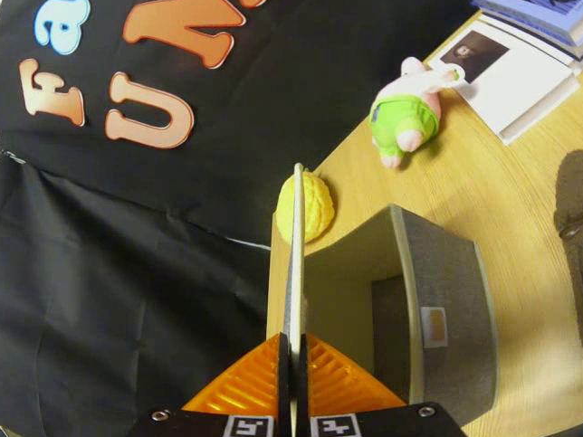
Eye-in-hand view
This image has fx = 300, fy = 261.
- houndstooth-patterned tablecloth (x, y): not found
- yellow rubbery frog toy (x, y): no yellow rubbery frog toy visible
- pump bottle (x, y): no pump bottle visible
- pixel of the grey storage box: <443, 301>
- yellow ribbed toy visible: yes
